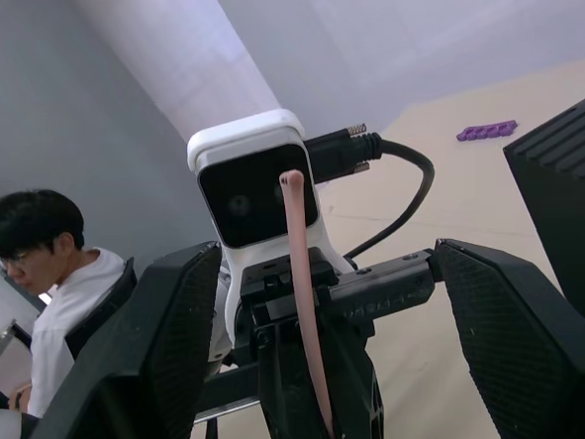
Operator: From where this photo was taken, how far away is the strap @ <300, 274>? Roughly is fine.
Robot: Approx. 98 mm.
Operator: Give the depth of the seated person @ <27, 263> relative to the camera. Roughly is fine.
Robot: Approx. 929 mm.
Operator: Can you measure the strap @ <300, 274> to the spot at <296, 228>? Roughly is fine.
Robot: Approx. 12 mm.
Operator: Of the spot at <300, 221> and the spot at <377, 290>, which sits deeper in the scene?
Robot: The spot at <377, 290>.
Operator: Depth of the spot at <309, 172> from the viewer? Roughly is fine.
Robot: Approx. 152 mm.
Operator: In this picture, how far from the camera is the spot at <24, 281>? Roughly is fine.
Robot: Approx. 950 mm.
